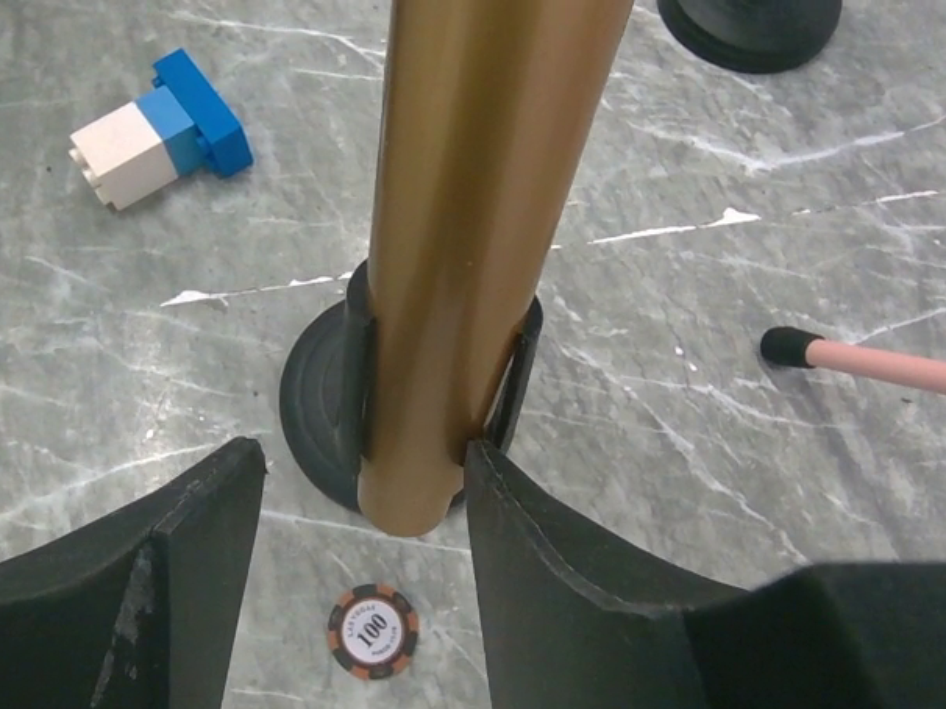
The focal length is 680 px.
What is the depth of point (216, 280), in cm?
35.7
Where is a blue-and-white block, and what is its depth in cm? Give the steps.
Location: (170, 133)
Endpoints: (97, 192), (221, 100)
Span in pixels = sqrt((221 - 97)^2 + (192 - 100)^2) = 154 px
Real span ≈ 8.1 cm
Distance from the camera = focal length * real span / span in pixels = 680 * 8.1 / 154 = 35.8 cm
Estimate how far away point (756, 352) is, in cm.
34.9
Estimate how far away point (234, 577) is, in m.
0.125
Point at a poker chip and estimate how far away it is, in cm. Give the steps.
Location: (373, 617)
Endpoints: (373, 584), (373, 678)
Span in pixels = 678 - 584 = 94 px
Real span ≈ 3.9 cm
Distance from the camera = focal length * real span / span in pixels = 680 * 3.9 / 94 = 28.2 cm
